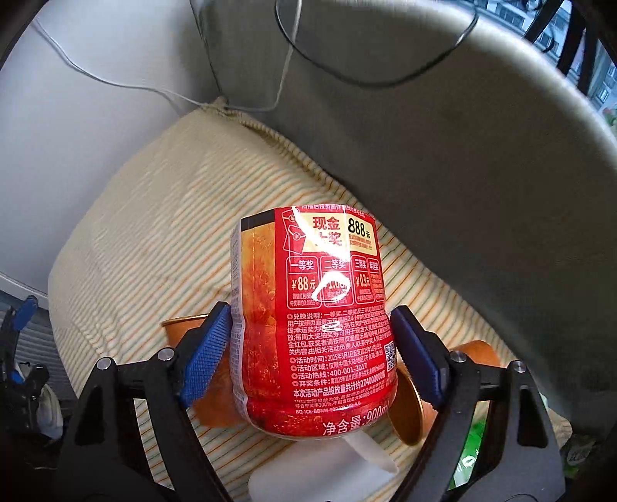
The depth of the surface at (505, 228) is 15 cm.
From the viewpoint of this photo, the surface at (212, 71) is 33 cm away.
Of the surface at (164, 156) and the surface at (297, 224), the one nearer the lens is the surface at (297, 224).
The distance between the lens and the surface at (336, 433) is 6 cm.
